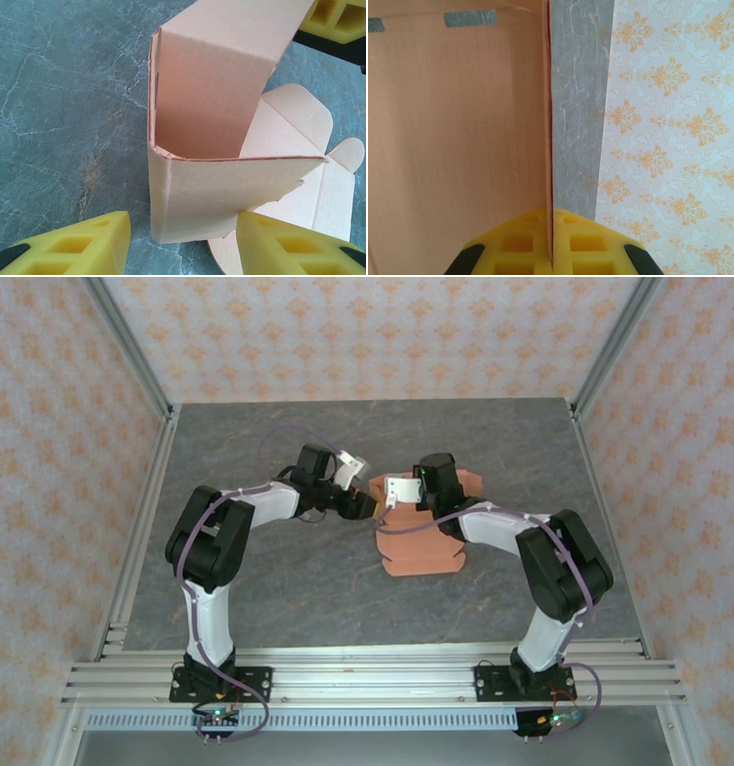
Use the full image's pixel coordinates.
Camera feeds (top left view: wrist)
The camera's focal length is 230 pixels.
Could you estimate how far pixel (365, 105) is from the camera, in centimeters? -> 37.9 cm
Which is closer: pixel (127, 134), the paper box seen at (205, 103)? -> the paper box seen at (205, 103)
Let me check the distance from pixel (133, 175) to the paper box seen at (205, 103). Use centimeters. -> 9.1 cm
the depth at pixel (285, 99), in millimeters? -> 256 mm
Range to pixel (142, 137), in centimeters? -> 15.9 cm
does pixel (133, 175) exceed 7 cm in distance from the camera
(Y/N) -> Y
